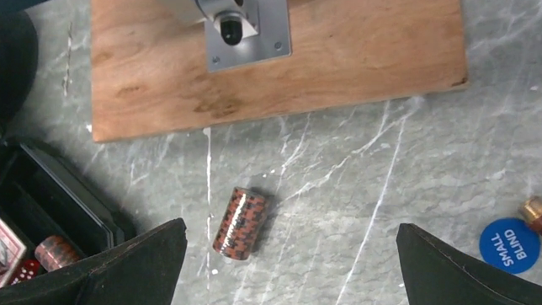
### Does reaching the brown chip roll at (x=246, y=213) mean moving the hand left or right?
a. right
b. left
b. left

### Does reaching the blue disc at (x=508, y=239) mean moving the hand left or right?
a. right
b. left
a. right

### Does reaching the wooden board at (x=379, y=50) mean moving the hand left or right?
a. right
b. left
a. right

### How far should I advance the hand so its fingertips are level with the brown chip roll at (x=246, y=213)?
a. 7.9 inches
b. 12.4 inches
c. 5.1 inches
c. 5.1 inches

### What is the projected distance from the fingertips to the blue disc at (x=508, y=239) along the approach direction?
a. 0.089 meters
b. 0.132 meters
a. 0.089 meters

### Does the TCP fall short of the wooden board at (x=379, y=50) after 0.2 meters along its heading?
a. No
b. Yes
b. Yes

